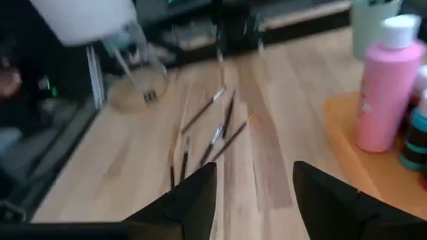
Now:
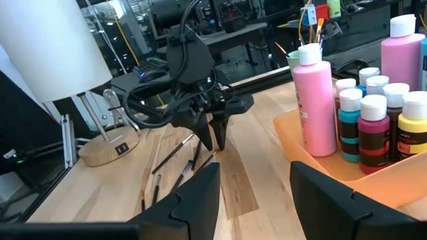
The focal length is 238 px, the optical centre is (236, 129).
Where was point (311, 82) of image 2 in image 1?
[388, 73]
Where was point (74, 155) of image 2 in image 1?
[102, 96]
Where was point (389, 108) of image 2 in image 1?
out of view
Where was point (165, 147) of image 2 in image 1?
[194, 99]
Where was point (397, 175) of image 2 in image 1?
out of view
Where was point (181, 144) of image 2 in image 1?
[211, 101]
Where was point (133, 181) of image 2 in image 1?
[161, 139]
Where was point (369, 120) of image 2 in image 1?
out of view
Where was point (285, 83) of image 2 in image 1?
[338, 28]
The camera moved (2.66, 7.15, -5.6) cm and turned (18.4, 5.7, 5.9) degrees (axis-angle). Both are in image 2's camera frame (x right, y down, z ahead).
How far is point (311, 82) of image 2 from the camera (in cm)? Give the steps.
Same point in image 1: (388, 73)
Lens distortion: small
Corrected for the turn = (388, 73) rotated by (-18.4, -5.7, -5.9) degrees = (350, 138)
Parallax in y = 138 - 82 = 56 px
Pixels from centre = 138 - 129 = 9 px
Depth = (focal length · move down - pixels from centre · move ahead) / parallax = (238 · 7.15 - 9 · (-5.6)) / 56 = (1701.7 - (-50.4)) / 56 = 1752.1 / 56 = 31.3 cm
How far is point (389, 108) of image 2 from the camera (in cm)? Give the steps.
Same point in image 1: out of view, so can't triangulate
Depth ≈ 28.3 cm
